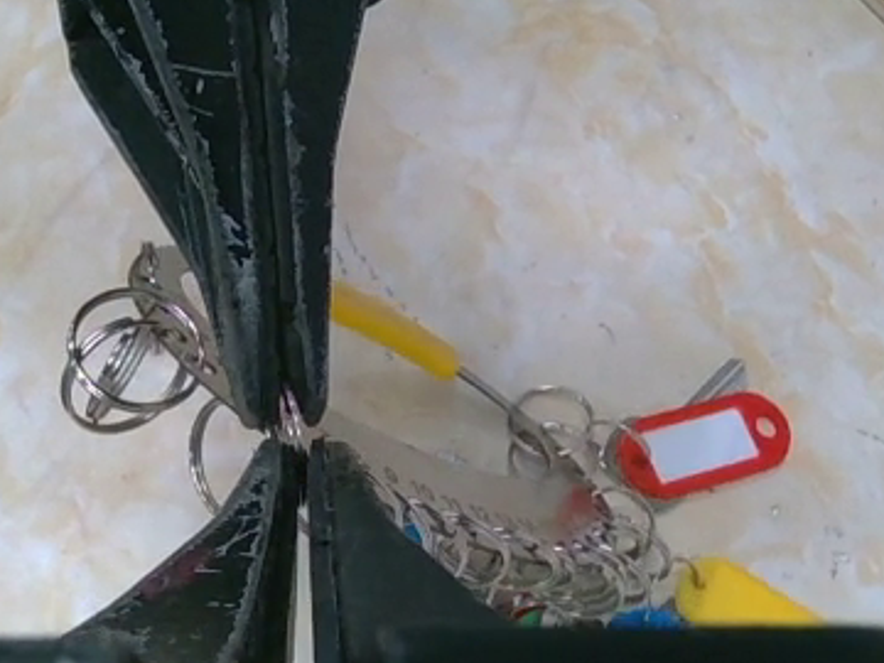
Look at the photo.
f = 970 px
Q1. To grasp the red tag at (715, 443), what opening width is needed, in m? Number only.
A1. 0.02

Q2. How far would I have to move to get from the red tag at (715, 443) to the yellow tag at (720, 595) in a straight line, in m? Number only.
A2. 0.04

